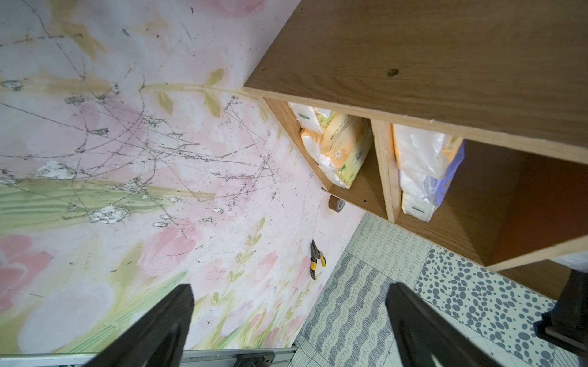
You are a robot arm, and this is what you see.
Compared with the spot at pixel (63, 225), the spot at pixel (220, 332) is farther from the lens by 21.3 centimetres.
The 3D distance between the spot at pixel (63, 225) and the spot at pixel (84, 225) comes to 1.3 centimetres.
The camera's distance to the spot at pixel (88, 106) comes out to 16.2 centimetres.
Of the spot at pixel (84, 225) and the spot at pixel (331, 240), the one nearer the lens is the spot at pixel (84, 225).
